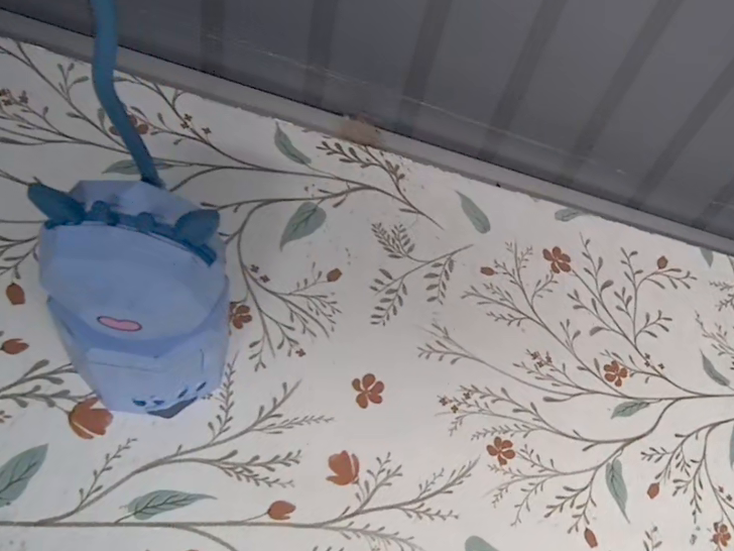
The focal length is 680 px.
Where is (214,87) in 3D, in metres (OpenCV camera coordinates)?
(-0.074, -0.091, 0.413)

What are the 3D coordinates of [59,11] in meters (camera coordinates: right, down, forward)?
(-0.153, -0.127, 0.436)

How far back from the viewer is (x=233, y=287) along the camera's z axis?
357mm

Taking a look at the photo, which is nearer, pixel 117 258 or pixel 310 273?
pixel 117 258

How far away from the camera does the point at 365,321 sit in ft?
1.181

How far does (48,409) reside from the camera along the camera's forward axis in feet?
1.034

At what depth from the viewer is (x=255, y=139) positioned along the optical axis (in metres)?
0.401

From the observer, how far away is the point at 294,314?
35.5cm

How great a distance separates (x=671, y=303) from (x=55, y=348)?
12.91 inches

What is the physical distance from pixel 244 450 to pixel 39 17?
0.260 m

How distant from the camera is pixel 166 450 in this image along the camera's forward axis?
31.3 centimetres

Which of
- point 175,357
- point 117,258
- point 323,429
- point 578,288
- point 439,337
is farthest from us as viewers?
point 578,288

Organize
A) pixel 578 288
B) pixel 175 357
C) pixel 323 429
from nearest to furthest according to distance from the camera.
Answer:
pixel 175 357
pixel 323 429
pixel 578 288

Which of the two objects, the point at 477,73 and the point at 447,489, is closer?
the point at 447,489

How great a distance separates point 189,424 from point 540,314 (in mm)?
189

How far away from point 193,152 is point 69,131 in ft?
0.174

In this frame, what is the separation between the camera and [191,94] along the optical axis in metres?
0.408

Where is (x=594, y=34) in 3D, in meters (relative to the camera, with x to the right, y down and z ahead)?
(0.126, -0.123, 0.370)

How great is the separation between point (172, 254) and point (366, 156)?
0.587 ft

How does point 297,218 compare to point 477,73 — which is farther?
point 477,73

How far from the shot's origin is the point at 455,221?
0.401 meters

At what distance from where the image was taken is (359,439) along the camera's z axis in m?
0.328

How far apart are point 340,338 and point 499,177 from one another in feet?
0.488
